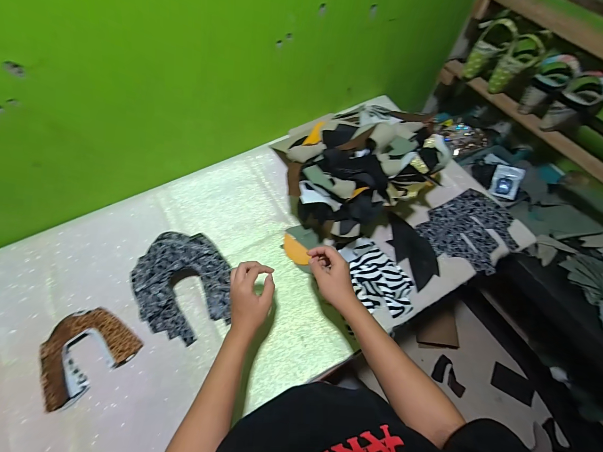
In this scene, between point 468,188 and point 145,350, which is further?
point 468,188

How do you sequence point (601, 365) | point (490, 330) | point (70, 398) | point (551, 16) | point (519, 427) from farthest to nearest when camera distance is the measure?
point (490, 330) > point (519, 427) > point (601, 365) > point (551, 16) > point (70, 398)

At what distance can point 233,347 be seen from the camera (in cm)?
41.4

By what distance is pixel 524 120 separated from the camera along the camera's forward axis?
0.73m

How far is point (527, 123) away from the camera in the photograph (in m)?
0.72

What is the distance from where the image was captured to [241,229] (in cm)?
68.0

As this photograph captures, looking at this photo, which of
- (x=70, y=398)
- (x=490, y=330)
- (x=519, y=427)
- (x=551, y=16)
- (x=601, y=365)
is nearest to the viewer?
(x=70, y=398)

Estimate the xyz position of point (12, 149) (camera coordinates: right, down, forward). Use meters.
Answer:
(-0.538, -0.142, 0.503)

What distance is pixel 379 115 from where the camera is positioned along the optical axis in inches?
27.54

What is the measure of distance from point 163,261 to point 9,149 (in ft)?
1.12

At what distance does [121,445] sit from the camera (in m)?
0.47

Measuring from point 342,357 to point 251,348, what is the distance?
0.18m

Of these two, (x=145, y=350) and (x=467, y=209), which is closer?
(x=145, y=350)

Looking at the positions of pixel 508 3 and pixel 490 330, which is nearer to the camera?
pixel 508 3

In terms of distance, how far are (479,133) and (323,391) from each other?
0.98 meters

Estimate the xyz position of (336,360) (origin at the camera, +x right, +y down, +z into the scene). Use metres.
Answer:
(0.069, 0.270, 0.540)

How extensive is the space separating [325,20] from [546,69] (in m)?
0.60

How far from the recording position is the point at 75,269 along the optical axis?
0.61 m

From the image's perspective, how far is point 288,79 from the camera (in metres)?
0.70

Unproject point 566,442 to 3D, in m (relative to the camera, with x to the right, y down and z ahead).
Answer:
(1.051, 0.860, 1.074)

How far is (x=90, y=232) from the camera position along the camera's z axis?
640 mm

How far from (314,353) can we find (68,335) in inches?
18.91

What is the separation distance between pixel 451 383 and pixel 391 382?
1.06 metres
